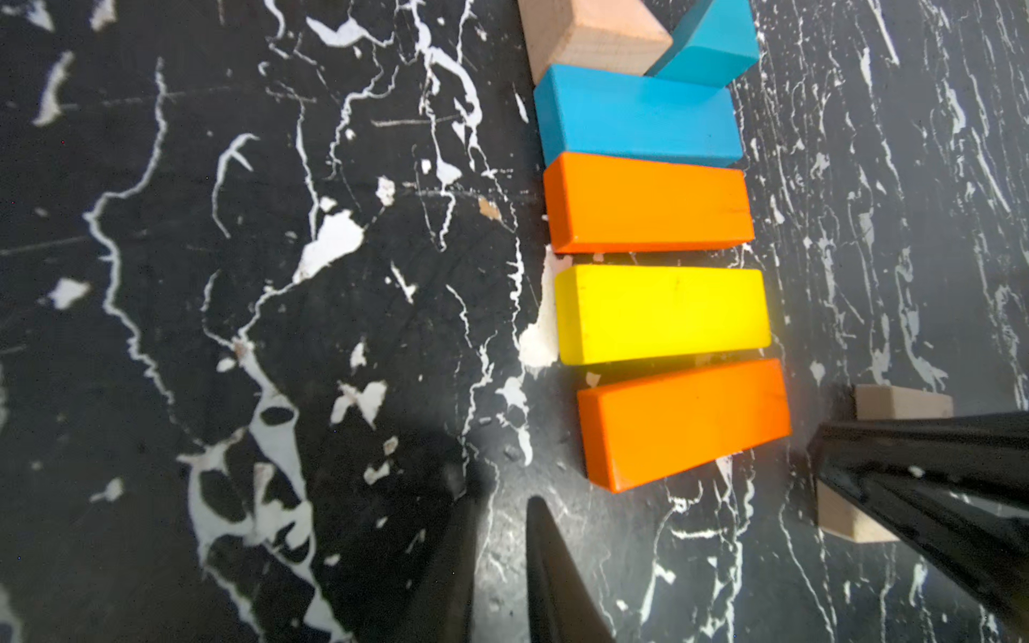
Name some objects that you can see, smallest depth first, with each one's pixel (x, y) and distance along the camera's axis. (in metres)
- yellow block: [605, 313], 0.113 m
- orange block: [639, 432], 0.113 m
- orange block: [595, 203], 0.120 m
- blue block: [578, 109], 0.122 m
- blue block: [715, 43], 0.130 m

